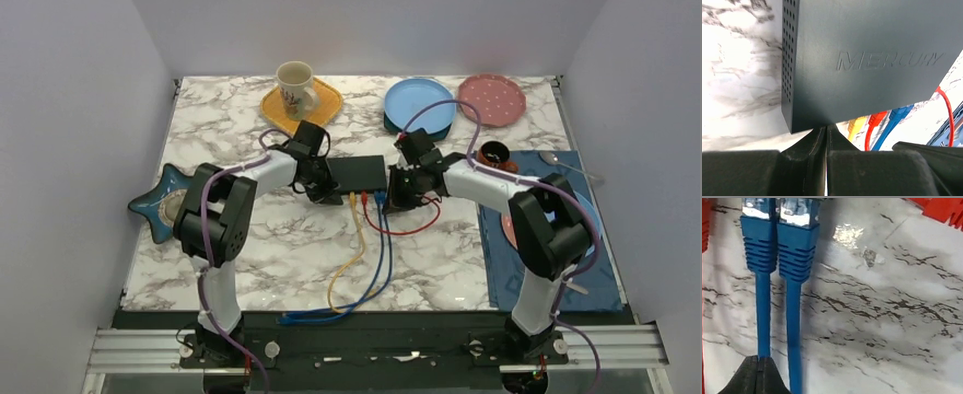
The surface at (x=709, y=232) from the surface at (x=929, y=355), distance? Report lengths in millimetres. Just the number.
106
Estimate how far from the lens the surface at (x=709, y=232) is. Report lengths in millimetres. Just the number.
159
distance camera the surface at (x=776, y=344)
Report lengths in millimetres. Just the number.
174
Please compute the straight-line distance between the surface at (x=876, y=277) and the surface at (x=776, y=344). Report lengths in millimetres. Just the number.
61
